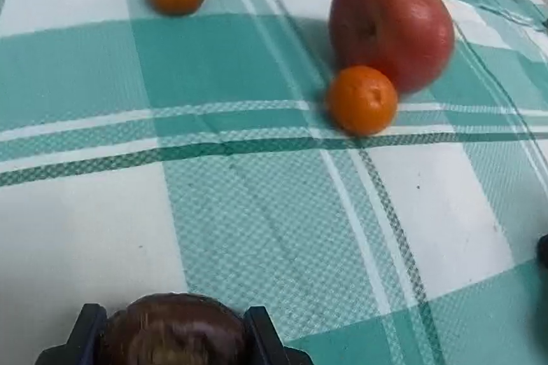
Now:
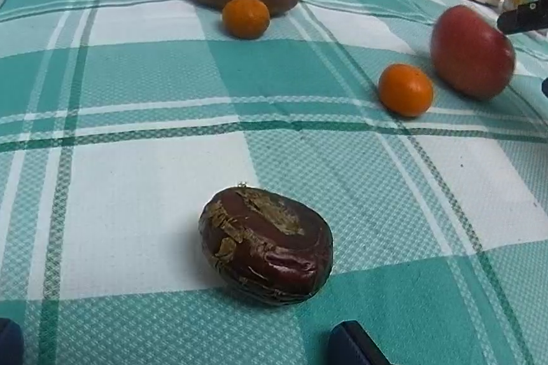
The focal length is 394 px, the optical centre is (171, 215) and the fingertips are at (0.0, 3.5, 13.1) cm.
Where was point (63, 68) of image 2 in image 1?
out of view
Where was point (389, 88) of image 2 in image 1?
[341, 101]
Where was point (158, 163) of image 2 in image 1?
[66, 213]
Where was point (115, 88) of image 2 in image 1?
[22, 102]
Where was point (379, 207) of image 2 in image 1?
[313, 259]
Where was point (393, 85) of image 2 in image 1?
[346, 97]
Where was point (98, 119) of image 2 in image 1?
[2, 151]
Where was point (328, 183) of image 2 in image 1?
[257, 231]
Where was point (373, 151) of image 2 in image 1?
[315, 178]
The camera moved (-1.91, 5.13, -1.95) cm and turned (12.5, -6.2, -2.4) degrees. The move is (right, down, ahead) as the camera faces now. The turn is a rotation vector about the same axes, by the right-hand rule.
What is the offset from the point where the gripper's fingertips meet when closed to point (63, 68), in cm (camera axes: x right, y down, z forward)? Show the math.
Same point in image 1: out of view, so can't triangulate
Depth by eye ≈ 21.8 cm
Right of the camera ≈ -6.5 cm
Down from the camera ≈ -8.8 cm
Offset = (right, down, depth) − fingertips = (-6.5, -8.8, 21.8) − (0.0, 3.5, 13.1) = (-6.5, -12.3, 8.7) cm
Between the fingers? no
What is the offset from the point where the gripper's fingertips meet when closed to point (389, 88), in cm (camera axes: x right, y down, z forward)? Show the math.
Same point in image 1: (341, 101)
Lens distortion: too large to triangulate
Depth by eye ≈ 18.3 cm
Right of the camera ≈ 11.8 cm
Down from the camera ≈ -6.9 cm
Offset = (right, down, depth) − fingertips = (11.8, -6.9, 18.3) − (0.0, 3.5, 13.1) = (11.8, -10.4, 5.2) cm
Between the fingers? no
